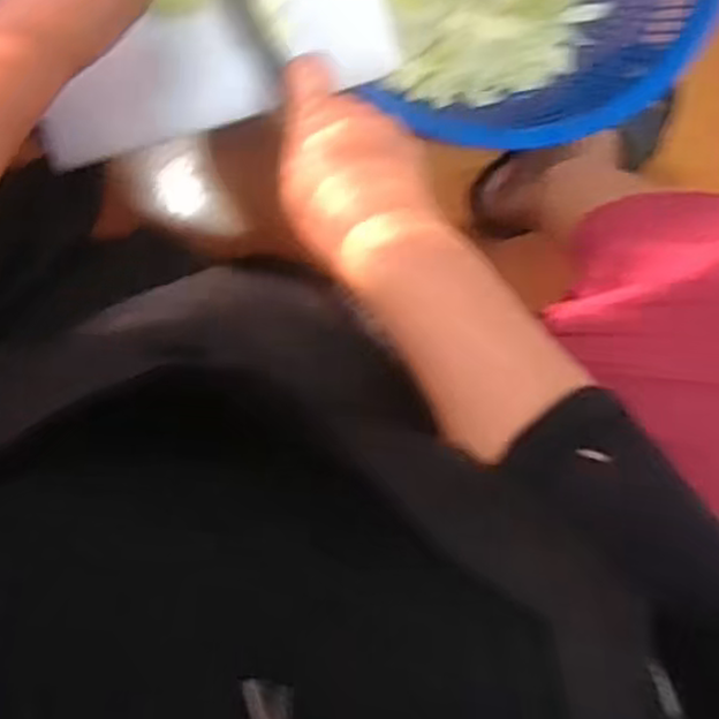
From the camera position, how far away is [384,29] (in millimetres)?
547

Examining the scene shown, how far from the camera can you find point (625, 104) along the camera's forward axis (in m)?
0.774

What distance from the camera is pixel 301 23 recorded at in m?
0.529

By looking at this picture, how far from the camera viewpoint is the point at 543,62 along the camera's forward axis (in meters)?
0.827

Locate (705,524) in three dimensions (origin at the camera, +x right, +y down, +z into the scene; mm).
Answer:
(132, 58, 399)

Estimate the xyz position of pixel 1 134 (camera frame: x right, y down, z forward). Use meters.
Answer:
(-0.175, -0.108, 0.368)

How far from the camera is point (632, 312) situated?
0.525m

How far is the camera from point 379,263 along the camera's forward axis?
426 millimetres

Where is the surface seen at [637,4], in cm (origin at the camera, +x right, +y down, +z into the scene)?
(26.5, -34.8, 82.1)

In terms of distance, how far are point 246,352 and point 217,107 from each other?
0.787 ft

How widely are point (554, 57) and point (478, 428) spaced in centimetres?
54.9

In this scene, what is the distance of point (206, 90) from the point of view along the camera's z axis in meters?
0.539

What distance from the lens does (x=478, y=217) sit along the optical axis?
857 mm

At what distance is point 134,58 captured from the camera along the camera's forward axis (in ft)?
1.677
